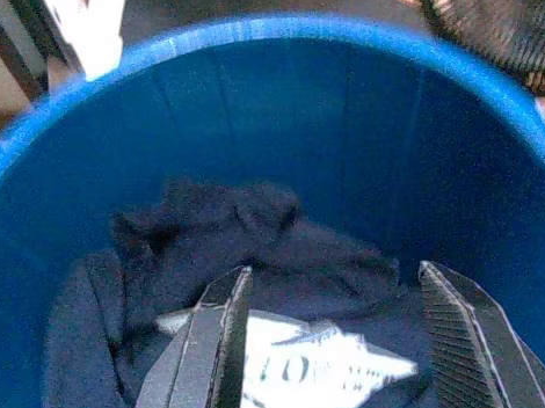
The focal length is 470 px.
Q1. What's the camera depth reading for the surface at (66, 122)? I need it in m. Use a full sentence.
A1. The picture puts the surface at (66, 122) at a depth of 0.279 metres.

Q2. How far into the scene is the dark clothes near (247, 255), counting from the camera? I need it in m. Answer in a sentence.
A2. The camera's distance to the dark clothes near (247, 255) comes out to 0.358 metres.

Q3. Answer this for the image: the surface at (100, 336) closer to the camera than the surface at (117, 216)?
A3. Yes.

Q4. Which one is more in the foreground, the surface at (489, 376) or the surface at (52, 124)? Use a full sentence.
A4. Comparing the surface at (489, 376) and the surface at (52, 124), the smaller distance from the camera belongs to the surface at (489, 376).

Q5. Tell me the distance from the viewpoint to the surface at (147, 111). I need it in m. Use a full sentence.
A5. From where the picture was taken, the surface at (147, 111) is about 0.309 metres away.

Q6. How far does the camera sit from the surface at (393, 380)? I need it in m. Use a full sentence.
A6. From the viewpoint of this photo, the surface at (393, 380) is 0.287 metres away.

